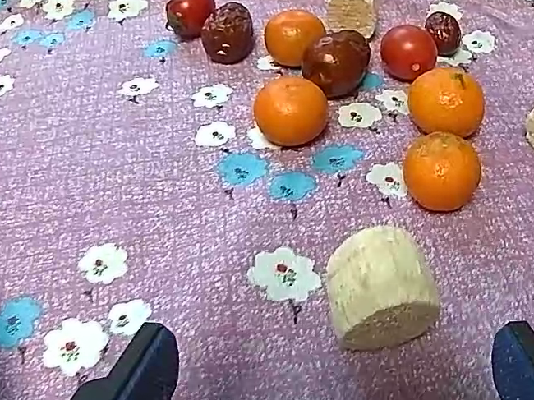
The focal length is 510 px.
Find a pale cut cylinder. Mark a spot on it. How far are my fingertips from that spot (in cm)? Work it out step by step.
Where the fingertips would meet: pixel (333, 327), depth ~ 13.1 cm
Pale cut cylinder: pixel (380, 289), depth ~ 14.9 cm
Forward = object depth - fingertip depth = 14.9 - 13.1 = 1.8 cm
Right of the fingertips ~ 1.4 cm
Down from the fingertips ~ -0.7 cm
Distance = sqrt(forward**2 + right**2 + down**2) = sqrt(1.8**2 + 1.4**2 + (-0.7)**2) = 2.4 cm
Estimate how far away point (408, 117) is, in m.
0.249
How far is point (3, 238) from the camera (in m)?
0.187
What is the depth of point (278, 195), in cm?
20.7
